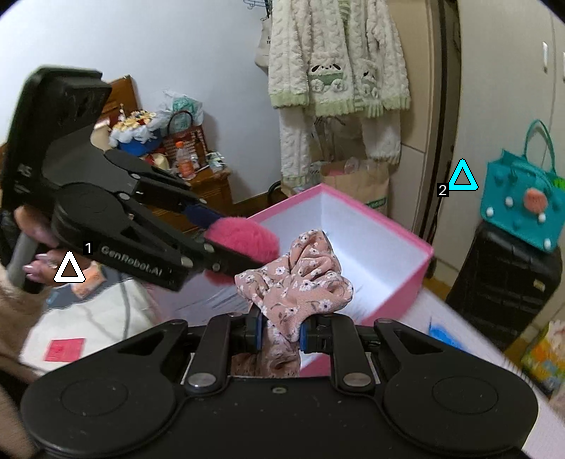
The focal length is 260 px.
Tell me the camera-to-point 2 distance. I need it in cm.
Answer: About 80 centimeters from the camera.
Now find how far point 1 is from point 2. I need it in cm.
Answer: About 112 centimeters, straight-line.
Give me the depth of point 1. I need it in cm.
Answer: Approximately 15 centimeters.
